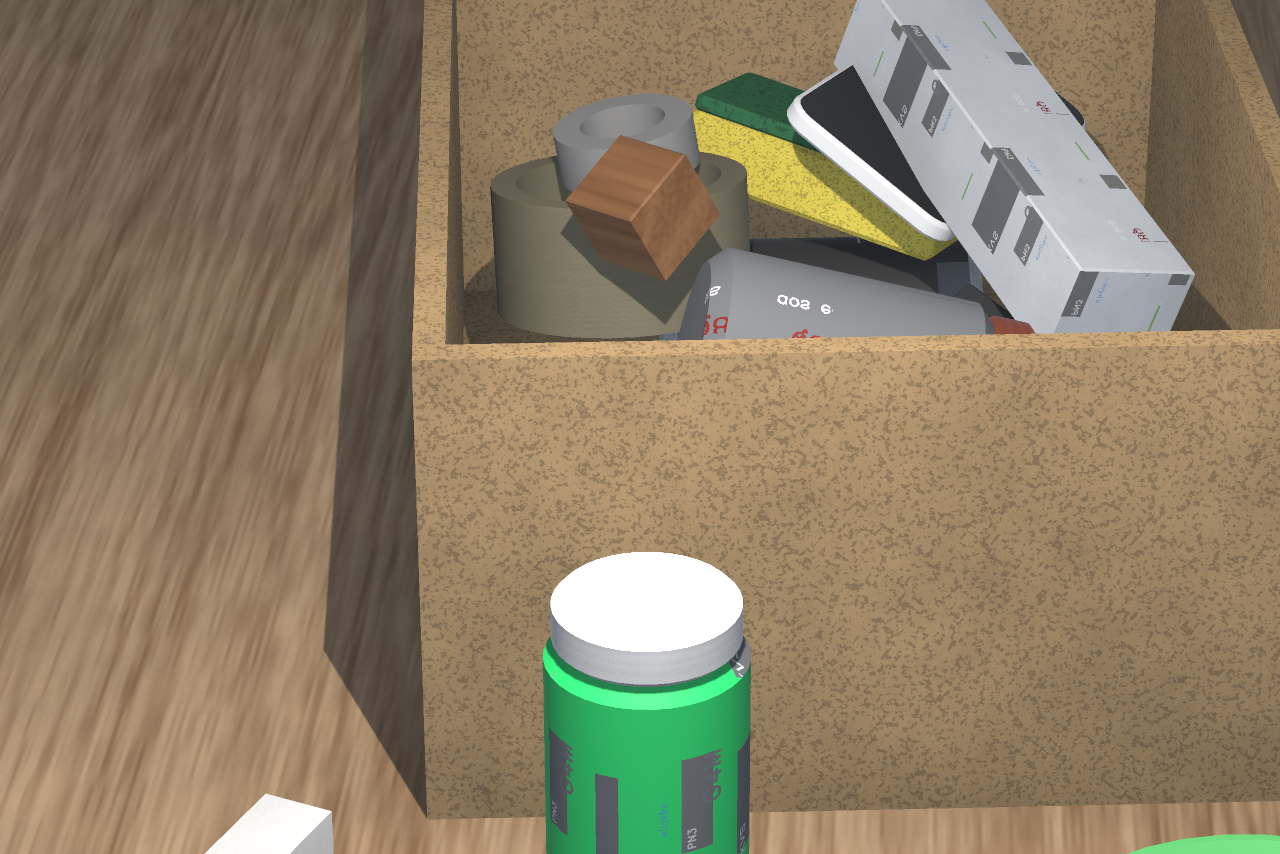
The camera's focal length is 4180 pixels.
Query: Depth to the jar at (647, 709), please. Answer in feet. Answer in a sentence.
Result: From the lens, the jar at (647, 709) is about 4.0 ft away.
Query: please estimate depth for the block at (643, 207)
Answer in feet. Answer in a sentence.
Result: In this image, the depth of the block at (643, 207) is roughly 4.7 ft.
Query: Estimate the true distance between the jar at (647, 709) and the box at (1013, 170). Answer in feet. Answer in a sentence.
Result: As the crow flies, the jar at (647, 709) to the box at (1013, 170) is 1.1 ft.
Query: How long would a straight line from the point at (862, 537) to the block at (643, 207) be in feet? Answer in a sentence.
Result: In the real scene, the point at (862, 537) and the block at (643, 207) are separated by 0.6 ft, point to point.
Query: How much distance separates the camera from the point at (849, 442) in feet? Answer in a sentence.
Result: The photo places the point at (849, 442) at a depth of 4.3 ft.
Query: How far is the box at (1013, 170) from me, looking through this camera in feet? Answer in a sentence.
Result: The box at (1013, 170) has a depth from the camera of 4.8 ft.
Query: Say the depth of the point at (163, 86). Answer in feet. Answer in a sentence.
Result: From where the picture was taken, the point at (163, 86) is about 6.3 ft away.
